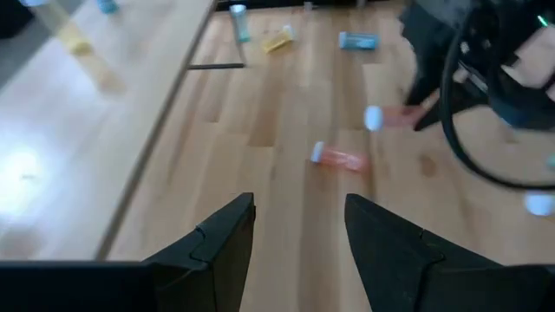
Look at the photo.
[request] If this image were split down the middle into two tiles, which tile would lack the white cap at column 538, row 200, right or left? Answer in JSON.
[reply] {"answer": "left"}
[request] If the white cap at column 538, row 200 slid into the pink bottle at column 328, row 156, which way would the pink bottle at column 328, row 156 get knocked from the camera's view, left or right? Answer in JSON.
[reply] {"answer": "left"}
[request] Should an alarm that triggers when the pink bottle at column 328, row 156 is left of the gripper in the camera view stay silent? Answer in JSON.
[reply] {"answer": "yes"}
